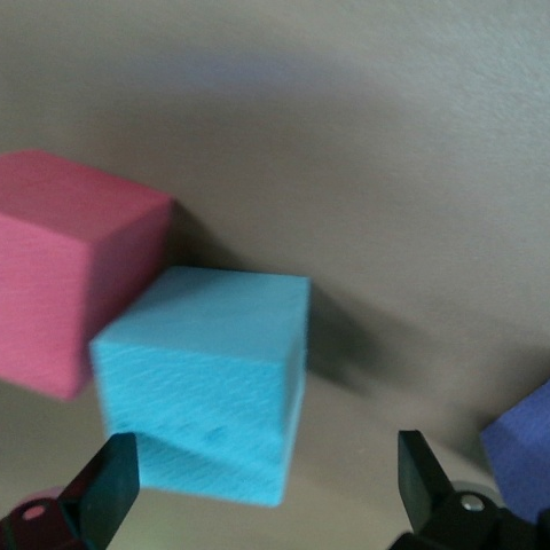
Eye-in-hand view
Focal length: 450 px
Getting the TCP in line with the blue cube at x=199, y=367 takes 1.8 cm to the left and 3.8 cm up.
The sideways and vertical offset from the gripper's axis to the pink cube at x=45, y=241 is 5.9 cm to the left and 7.4 cm up.
